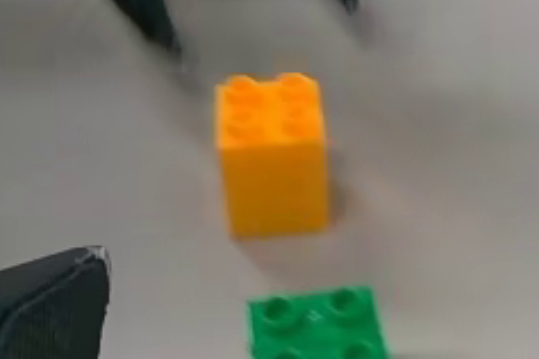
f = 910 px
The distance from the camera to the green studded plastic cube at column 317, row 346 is 20.1 centimeters.
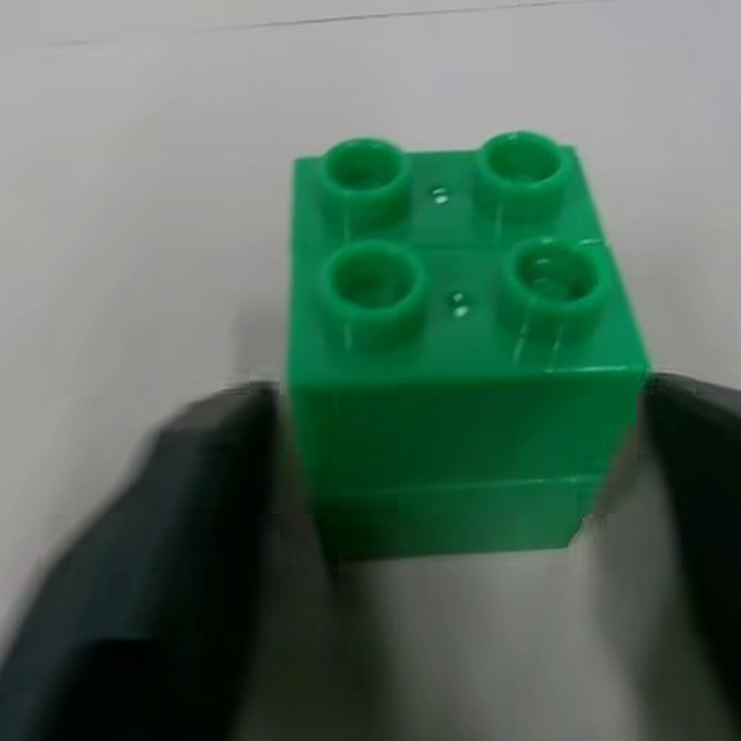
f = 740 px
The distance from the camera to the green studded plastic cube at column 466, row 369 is 7.3 centimeters.
